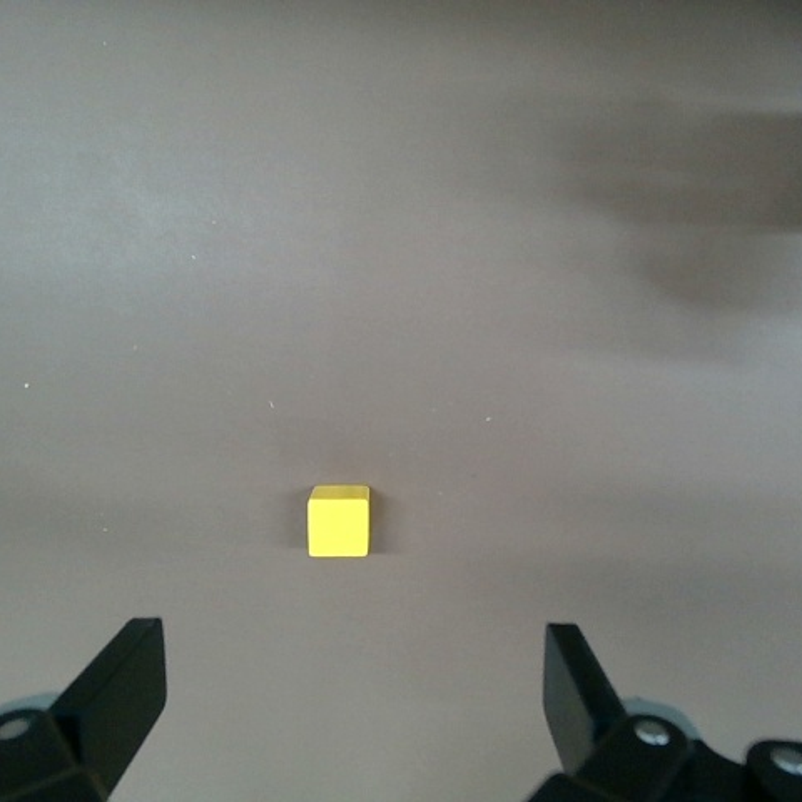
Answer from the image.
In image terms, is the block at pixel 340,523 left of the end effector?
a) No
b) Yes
b

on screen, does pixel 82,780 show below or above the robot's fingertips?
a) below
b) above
a

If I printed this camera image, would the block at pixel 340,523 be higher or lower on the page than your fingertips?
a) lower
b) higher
b

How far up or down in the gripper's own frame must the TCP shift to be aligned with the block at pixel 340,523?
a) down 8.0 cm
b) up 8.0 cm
a

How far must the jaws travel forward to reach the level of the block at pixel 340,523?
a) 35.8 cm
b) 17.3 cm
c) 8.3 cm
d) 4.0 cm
a

